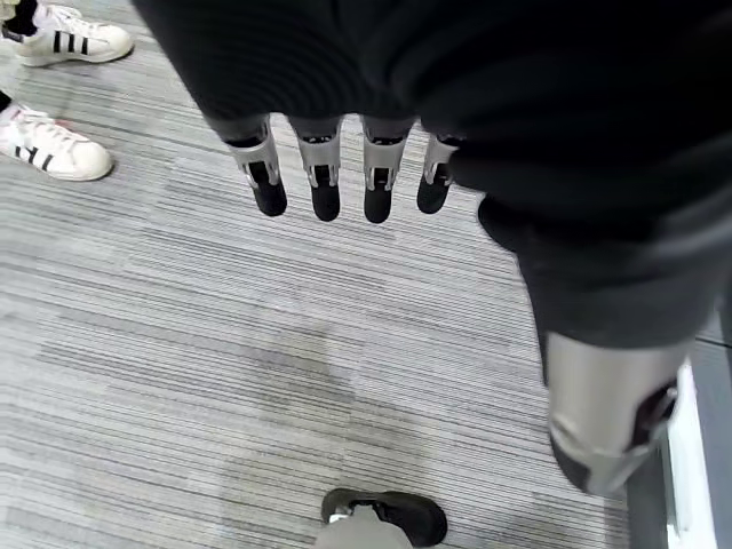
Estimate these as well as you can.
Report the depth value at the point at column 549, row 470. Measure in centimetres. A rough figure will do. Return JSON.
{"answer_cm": 61}

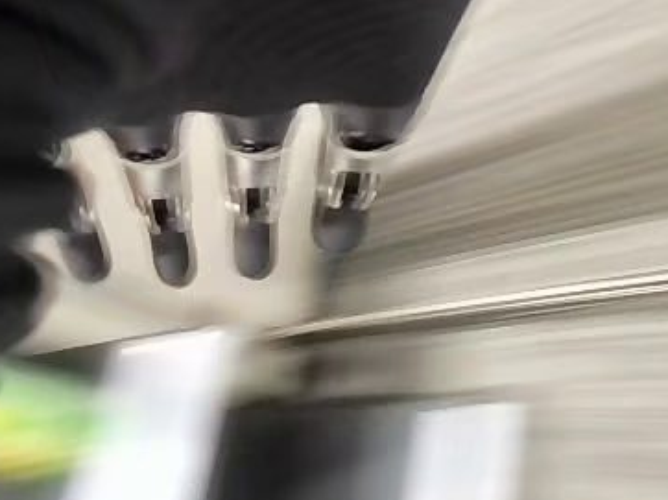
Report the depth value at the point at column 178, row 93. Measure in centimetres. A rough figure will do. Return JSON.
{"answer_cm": 8}

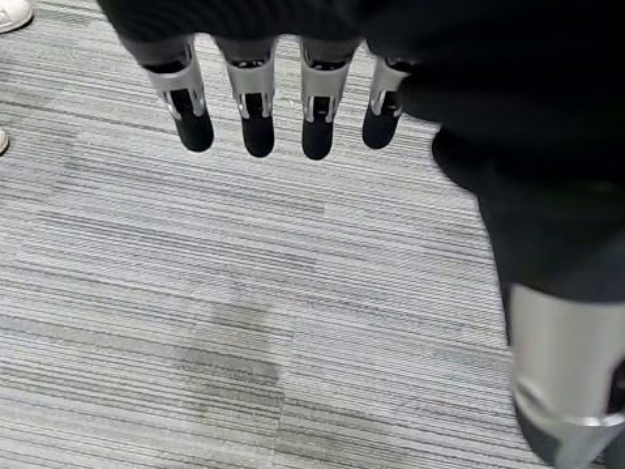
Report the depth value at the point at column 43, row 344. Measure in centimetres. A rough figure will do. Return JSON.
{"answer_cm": 59}

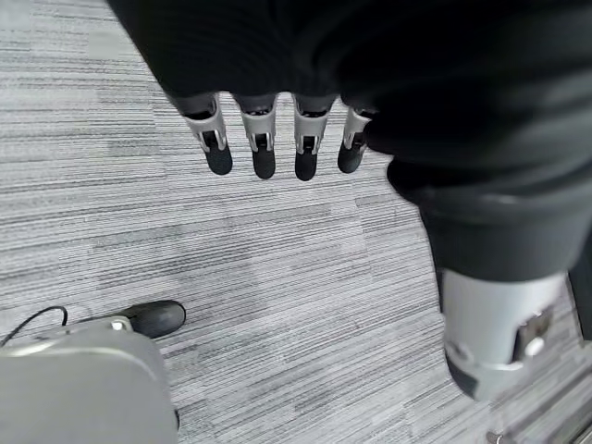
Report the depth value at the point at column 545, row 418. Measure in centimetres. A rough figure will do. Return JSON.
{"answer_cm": 106}

